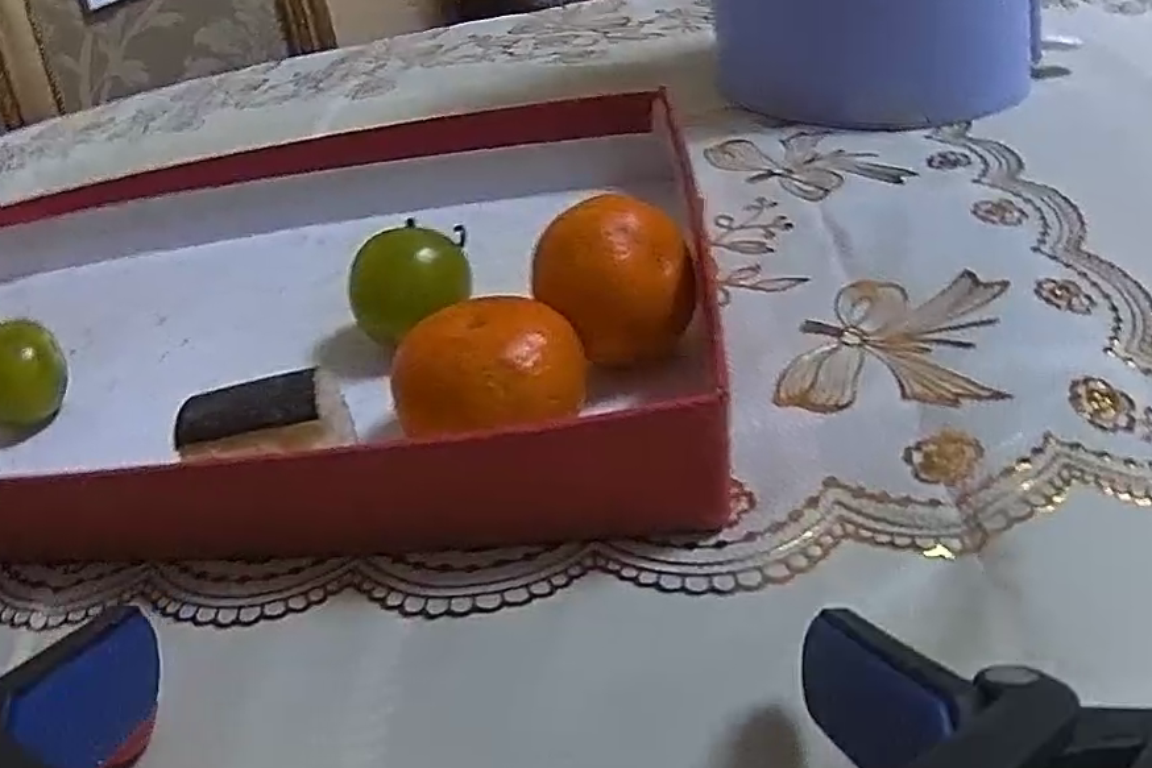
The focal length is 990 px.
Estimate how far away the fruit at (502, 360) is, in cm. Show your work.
True size ~ 4.3 cm
Edge pixels: (390, 375), (581, 350)
Size in the image = sqrt((581 - 390)**2 + (375 - 350)**2) = 193 px
Depth = focal length * true size / size in the image = 990 * 4.3 / 193 = 22.1 cm
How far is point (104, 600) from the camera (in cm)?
21.7
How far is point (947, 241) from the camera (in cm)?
27.6
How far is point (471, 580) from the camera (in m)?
0.201
